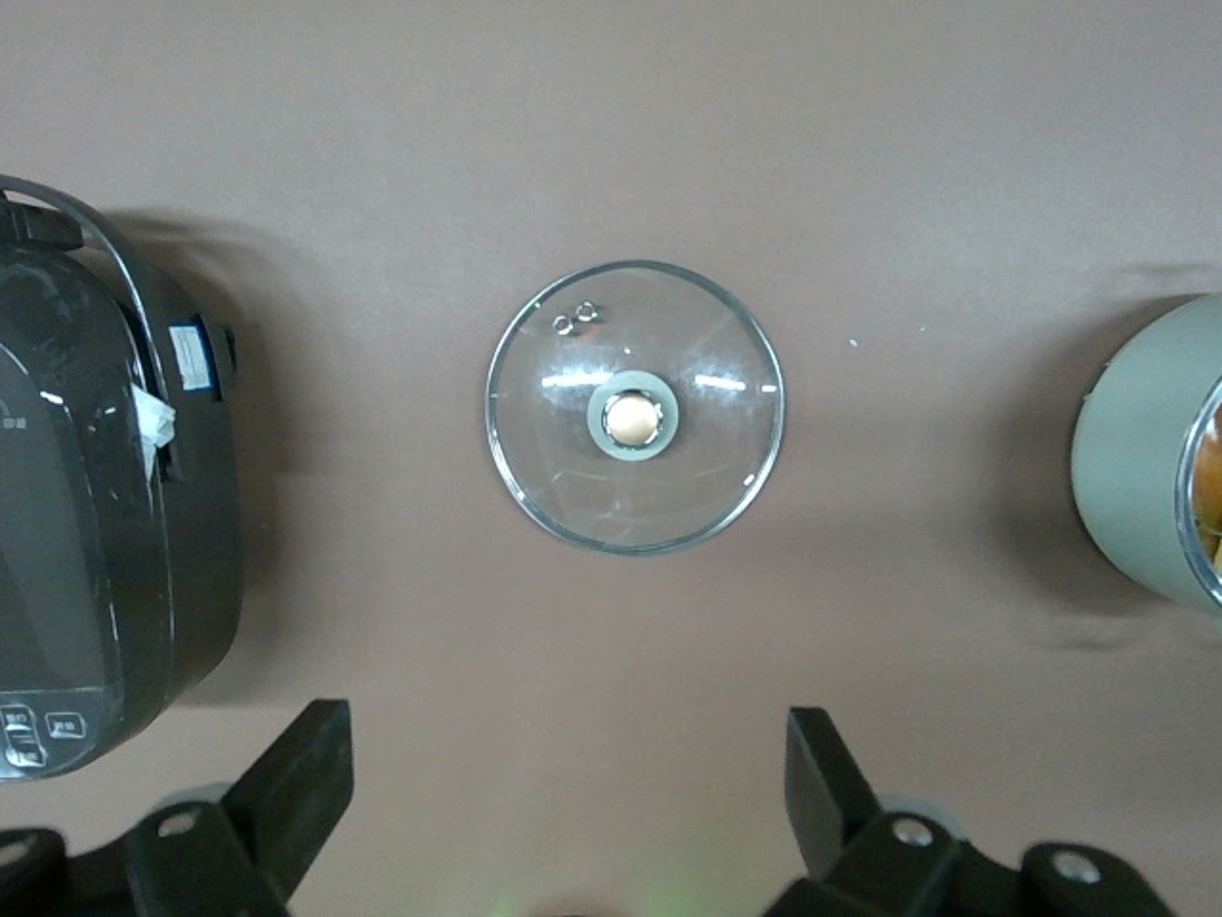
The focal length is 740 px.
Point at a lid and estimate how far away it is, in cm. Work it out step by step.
Location: (634, 409)
Edges: (485, 407), (781, 407)
Apparent span = 781 − 485 = 296 px
Real span ≈ 24.1 cm
Depth = focal length × real span ÷ apparent span = 740 × 24.1 ÷ 296 = 60.2 cm
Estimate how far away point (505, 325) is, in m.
0.594
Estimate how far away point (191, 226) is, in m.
0.581
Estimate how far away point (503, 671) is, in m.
0.647
